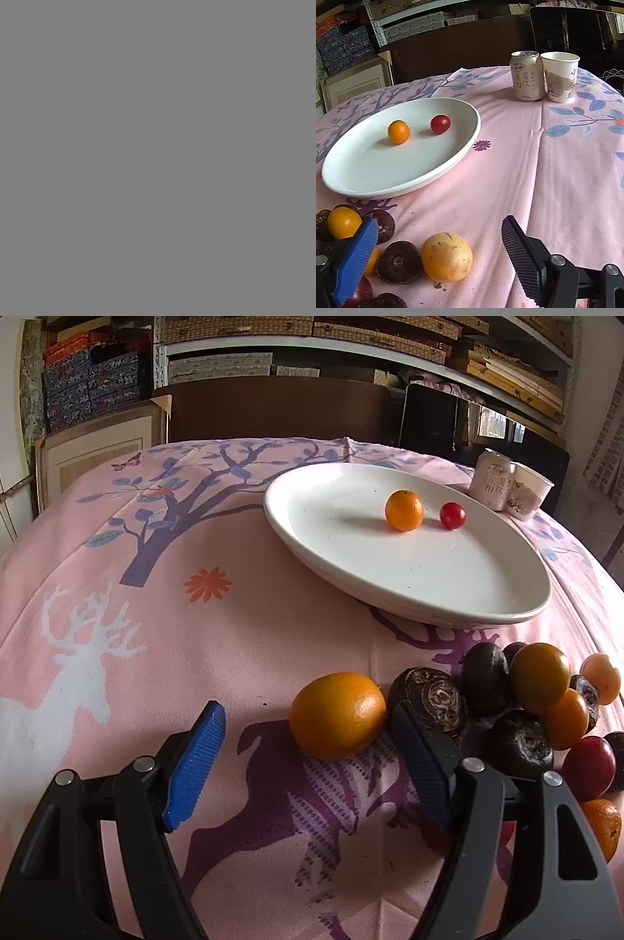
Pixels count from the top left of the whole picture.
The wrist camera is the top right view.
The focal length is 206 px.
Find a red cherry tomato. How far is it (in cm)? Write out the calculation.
Position in the image: (440, 123)
Opposite edges: (433, 131), (447, 116)
Apparent size = √((447 - 433)² + (131 - 116)²) = 21 px
Physical size ≈ 3.3 cm
Distance from the camera = focal length × physical size / apparent size = 206 × 3.3 / 21 = 32.4 cm
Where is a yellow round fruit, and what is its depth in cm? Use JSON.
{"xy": [446, 257], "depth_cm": 14.3}
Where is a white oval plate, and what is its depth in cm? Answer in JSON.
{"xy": [359, 172], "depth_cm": 30.5}
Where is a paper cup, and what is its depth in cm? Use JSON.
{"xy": [560, 77], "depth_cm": 28.3}
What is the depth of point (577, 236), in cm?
14.4
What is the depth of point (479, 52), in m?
1.01
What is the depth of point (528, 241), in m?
0.08
